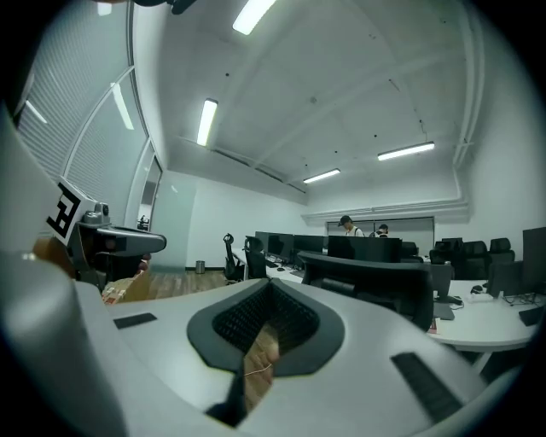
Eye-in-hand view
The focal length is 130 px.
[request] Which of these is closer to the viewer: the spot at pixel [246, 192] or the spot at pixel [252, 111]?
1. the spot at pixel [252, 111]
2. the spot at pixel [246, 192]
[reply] 1
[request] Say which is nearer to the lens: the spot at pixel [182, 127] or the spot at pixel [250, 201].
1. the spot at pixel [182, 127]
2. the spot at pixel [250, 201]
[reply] 1
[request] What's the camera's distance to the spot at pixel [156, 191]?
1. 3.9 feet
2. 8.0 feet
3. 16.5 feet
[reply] 2
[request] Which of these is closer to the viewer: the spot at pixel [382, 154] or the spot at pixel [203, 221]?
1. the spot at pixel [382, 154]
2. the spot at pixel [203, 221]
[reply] 1
